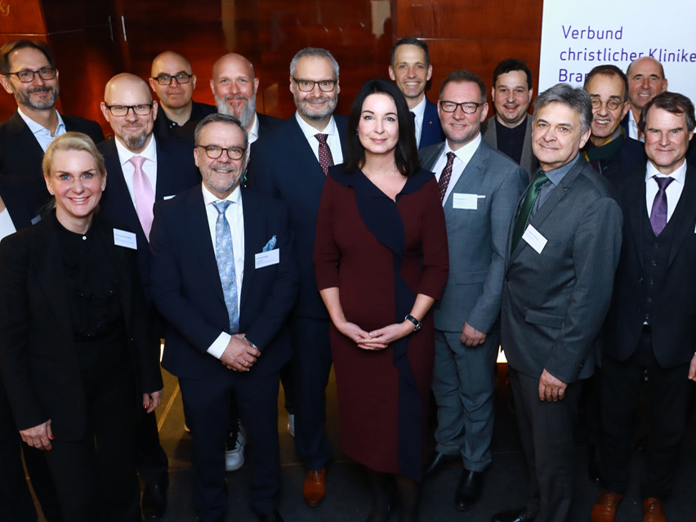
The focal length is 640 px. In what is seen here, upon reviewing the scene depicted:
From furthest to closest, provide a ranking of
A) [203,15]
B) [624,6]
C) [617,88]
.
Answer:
[203,15] → [624,6] → [617,88]

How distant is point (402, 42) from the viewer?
155 inches

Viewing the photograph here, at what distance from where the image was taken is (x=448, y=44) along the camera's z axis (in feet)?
14.0

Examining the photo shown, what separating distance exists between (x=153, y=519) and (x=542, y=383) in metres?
2.04

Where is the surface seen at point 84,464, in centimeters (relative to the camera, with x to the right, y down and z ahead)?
(-104, 81, 263)

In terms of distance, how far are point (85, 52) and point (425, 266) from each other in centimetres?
354

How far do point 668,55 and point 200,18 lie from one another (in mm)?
3476

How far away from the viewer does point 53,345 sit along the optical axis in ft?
8.14

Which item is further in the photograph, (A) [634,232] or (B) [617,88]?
(B) [617,88]

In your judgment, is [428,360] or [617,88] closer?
[428,360]

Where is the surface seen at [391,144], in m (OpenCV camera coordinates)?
(0.18, -0.48, 2.60)

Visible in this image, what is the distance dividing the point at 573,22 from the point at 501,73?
862 millimetres

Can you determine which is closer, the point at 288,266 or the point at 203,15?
the point at 288,266

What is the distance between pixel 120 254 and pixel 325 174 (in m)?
1.03

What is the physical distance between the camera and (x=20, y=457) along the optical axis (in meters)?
3.03

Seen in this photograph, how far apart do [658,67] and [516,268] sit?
2.09m

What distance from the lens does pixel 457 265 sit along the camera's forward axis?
289 cm

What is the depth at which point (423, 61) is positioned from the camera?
3864 millimetres

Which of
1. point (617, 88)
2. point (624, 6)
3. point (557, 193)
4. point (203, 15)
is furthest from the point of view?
point (203, 15)

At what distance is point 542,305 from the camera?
254cm

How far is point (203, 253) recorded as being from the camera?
107 inches

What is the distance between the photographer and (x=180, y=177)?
330 cm

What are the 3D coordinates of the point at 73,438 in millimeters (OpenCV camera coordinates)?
(-1056, 687, 2558)
